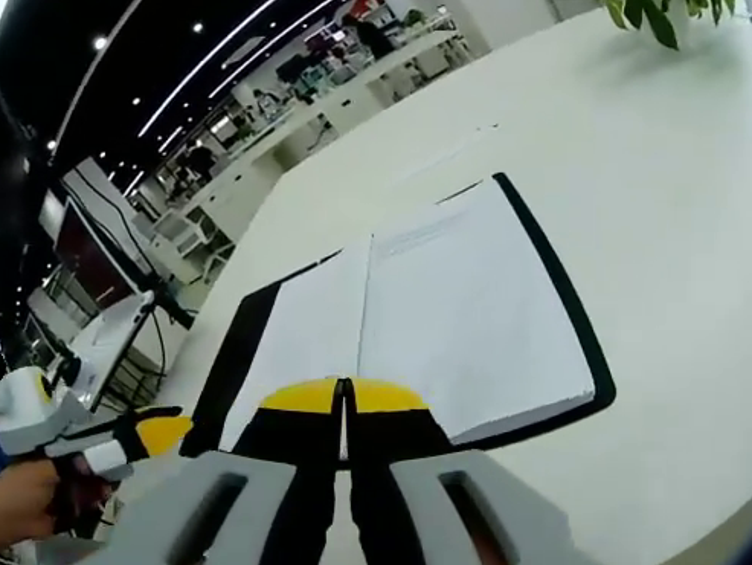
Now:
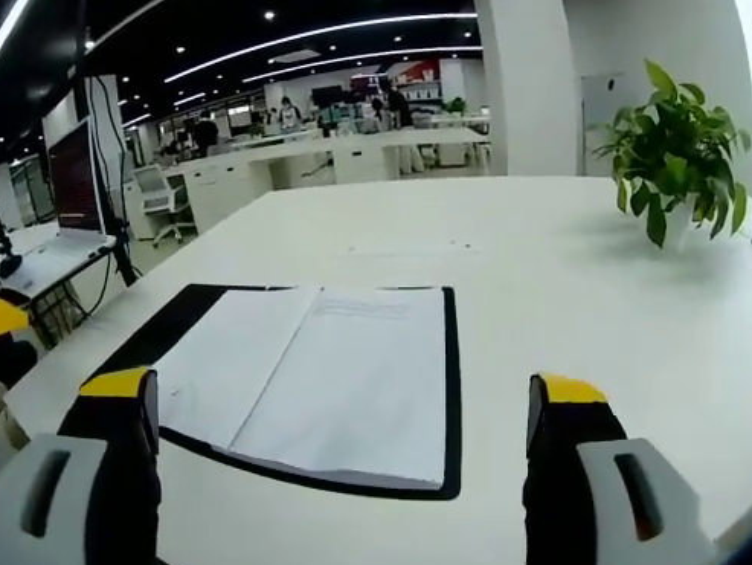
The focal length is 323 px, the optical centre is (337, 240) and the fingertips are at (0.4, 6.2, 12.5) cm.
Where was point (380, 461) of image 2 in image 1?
[520, 396]
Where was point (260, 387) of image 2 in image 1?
[353, 367]
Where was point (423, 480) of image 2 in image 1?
[574, 397]
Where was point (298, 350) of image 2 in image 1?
[376, 307]
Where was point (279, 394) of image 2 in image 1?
[377, 365]
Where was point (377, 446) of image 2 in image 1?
[510, 377]
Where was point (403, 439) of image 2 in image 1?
[532, 355]
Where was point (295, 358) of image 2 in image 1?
[377, 317]
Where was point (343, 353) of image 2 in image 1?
[425, 288]
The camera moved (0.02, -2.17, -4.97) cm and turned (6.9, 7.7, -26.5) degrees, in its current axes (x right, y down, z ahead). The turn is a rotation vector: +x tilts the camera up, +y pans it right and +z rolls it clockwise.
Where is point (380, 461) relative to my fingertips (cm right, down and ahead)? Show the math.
In image 1: (520, 396)
Lens distortion: too large to triangulate
Depth ≈ 21.2 cm
Right of the camera ≈ 3.4 cm
Down from the camera ≈ 17.6 cm
Offset = (right, down, depth) - fingertips = (3.4, 17.6, 21.2) - (0.4, 6.2, 12.5) = (3.0, 11.4, 8.7) cm
Between the fingers? no
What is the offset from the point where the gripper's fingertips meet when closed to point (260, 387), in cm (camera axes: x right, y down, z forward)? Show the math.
In image 1: (353, 367)
Lens distortion: too large to triangulate
Depth ≈ 31.7 cm
Right of the camera ≈ -8.4 cm
Down from the camera ≈ 15.8 cm
Offset = (right, down, depth) - fingertips = (-8.4, 15.8, 31.7) - (0.4, 6.2, 12.5) = (-8.8, 9.6, 19.2) cm
Between the fingers? no
